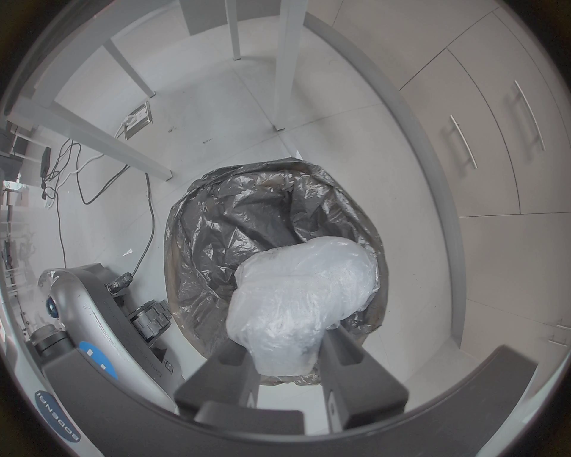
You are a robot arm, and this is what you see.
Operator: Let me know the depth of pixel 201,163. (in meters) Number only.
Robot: 0.355
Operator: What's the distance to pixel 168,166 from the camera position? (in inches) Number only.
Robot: 13.5
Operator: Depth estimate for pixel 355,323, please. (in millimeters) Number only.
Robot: 150
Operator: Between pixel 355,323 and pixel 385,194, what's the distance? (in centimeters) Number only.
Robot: 41.3
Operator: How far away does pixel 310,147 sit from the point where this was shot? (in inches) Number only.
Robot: 15.4
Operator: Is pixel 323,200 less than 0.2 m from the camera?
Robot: Yes
